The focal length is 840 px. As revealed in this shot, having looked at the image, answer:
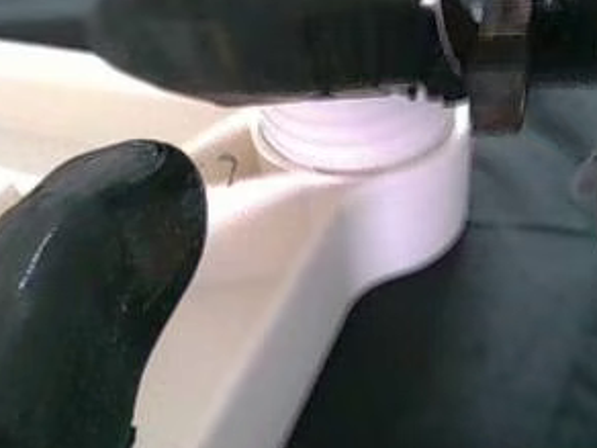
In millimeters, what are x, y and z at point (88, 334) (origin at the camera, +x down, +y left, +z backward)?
(9, 17, -70)

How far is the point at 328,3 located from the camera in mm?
121

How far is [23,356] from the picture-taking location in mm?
64

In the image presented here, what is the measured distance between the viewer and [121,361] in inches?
2.90

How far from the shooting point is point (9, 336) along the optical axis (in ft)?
0.210

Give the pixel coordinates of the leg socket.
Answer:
(352,142)

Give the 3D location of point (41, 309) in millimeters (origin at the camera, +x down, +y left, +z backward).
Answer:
(7, 20, -66)

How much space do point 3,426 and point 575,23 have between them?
0.111 metres

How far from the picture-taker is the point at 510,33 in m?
0.126

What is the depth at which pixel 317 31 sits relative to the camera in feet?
0.406

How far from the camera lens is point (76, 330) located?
6.9 centimetres

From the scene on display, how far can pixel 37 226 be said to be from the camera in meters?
0.070
